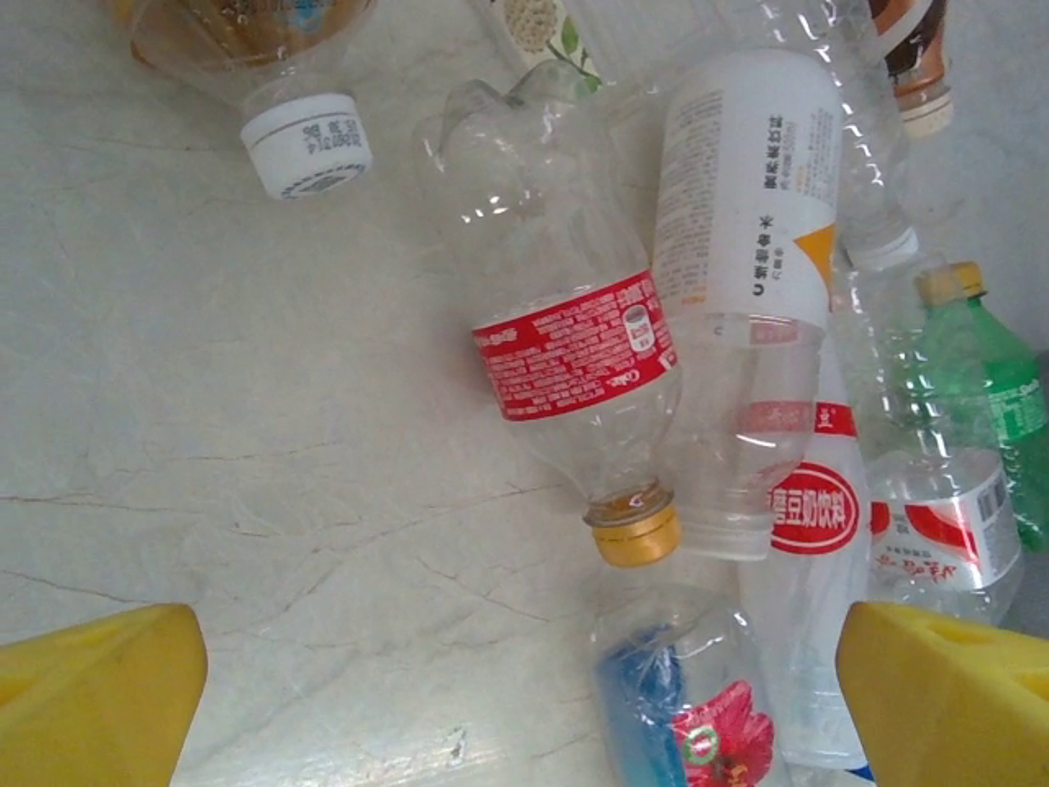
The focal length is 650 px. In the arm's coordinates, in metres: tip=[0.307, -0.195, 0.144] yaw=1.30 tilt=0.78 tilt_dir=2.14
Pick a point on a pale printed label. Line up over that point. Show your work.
Pale printed label: pixel (956, 541)
Where the gripper would land: (294, 545)
Offset right in the picture ≈ 0.283 m
Offset up in the picture ≈ -0.015 m
Picture right, in the arm's axes = (cos(yaw), sin(yaw)) = (cos(1.30), sin(1.30)) = (0.267, 0.964)
Picture up, in the arm's axes = (-sin(yaw), cos(yaw)) = (-0.964, 0.267)
Move = offset right * picture right + offset up * picture up = 0.283 * (0.267, 0.964) + (-0.015) * (-0.964, 0.267) = (0.090, 0.269) m
New position = tip + move = (0.307, -0.195) + (0.090, 0.269) = (0.397, 0.074) m
Distance to move = sqrt(0.090^2 + 0.269^2) = 0.284 m
Lined up before moving (within 0.02 m)? 0.284 >= 0.02, so no
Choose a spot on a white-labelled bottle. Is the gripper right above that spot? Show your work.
White-labelled bottle: pixel (751, 148)
Where the gripper would land: (294, 545)
Offset right in the picture ≈ 0.134 m
Offset up in the picture ≈ 0.133 m
Picture right, in the arm's axes = (cos(yaw), sin(yaw)) = (cos(1.30), sin(1.30)) = (0.267, 0.964)
Picture up, in the arm's axes = (-sin(yaw), cos(yaw)) = (-0.964, 0.267)
Move = offset right * picture right + offset up * picture up = 0.134 * (0.267, 0.964) + 0.133 * (-0.964, 0.267) = (-0.092, 0.165) m
New position = tip + move = (0.307, -0.195) + (-0.092, 0.165) = (0.215, -0.030) m
Distance to move = sqrt((-0.092)^2 + 0.165^2) = 0.189 m
Lined up (within 0.02 m)? 0.189 >= 0.02, so no
